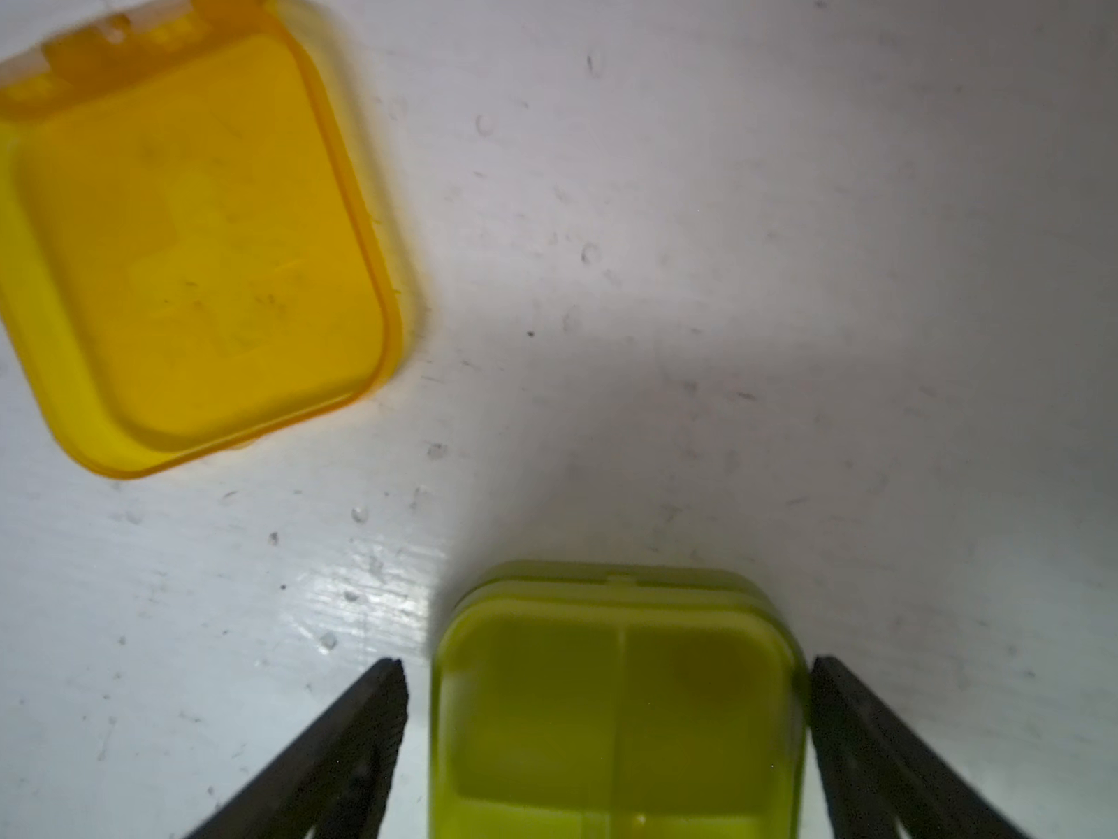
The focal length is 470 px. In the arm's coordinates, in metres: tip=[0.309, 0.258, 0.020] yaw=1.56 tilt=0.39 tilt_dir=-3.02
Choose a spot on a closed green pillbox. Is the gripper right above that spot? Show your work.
Closed green pillbox: at (618, 712)
Going straight down, the gripper lands at: (609, 683)
Offset right in the image ≈ 0.002 m
Offset up in the image ≈ 0.001 m
Image right, in the arm's axes = (cos(yaw), sin(yaw)) = (cos(1.56), sin(1.56)) = (0.011, 1.000)
Image up, in the arm's axes = (-sin(yaw), cos(yaw)) = (-1.000, 0.011)
Move = offset right · image right + offset up · image up = 0.002 · (0.011, 1.000) + 0.001 · (-1.000, 0.011) = (-0.001, 0.002) m
New position = tip + move = (0.309, 0.258) + (-0.001, 0.002) = (0.308, 0.260) m
Length of the move = √((-0.001)² + 0.002²) = 0.002 m
Lined up (within 0.02 m)? 0.002 < 0.02, so yes
